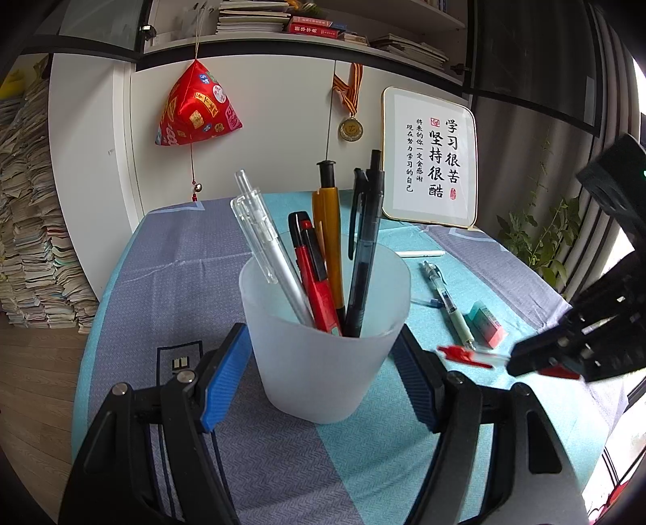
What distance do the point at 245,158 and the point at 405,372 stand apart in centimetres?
60.9

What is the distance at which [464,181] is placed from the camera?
38.0 centimetres

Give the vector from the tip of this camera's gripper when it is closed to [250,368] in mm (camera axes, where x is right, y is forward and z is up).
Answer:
(-52, 28, -39)

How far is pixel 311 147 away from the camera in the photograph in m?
0.608

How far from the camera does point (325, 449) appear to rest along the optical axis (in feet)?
0.382

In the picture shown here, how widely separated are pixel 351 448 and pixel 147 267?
268 millimetres

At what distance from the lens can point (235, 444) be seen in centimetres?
11.1

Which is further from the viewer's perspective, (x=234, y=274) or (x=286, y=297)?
(x=234, y=274)

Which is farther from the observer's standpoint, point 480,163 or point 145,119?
point 480,163

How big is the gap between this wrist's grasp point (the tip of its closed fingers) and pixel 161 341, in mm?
138

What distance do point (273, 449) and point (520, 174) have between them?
93.0cm

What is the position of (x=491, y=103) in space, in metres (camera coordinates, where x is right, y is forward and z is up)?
(0.622, 0.615, 0.594)

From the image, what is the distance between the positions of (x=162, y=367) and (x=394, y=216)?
368mm

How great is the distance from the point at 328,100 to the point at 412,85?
0.927ft

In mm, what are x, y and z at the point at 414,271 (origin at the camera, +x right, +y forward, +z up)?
(104, 276, -8)

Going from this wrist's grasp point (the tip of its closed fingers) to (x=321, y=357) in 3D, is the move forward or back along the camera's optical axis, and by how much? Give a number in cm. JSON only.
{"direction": "back", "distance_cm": 4.6}

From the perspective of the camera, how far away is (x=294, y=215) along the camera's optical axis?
122 millimetres

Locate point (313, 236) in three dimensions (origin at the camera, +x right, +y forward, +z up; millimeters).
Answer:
(-5, 122, 14)

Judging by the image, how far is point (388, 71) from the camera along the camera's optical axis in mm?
539

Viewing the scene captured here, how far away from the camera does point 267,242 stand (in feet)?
0.349

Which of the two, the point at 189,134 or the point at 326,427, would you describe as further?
the point at 189,134

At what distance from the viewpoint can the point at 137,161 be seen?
0.452 meters

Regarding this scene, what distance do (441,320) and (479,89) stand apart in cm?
85.4

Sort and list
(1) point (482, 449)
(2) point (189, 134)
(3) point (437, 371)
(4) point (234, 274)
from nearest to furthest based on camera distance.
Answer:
(3) point (437, 371) < (1) point (482, 449) < (4) point (234, 274) < (2) point (189, 134)

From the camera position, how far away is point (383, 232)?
13.30 inches

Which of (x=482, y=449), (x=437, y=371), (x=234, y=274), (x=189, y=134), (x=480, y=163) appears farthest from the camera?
(x=480, y=163)

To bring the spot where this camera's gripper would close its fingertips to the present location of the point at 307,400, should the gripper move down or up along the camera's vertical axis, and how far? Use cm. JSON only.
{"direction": "down", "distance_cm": 3.2}
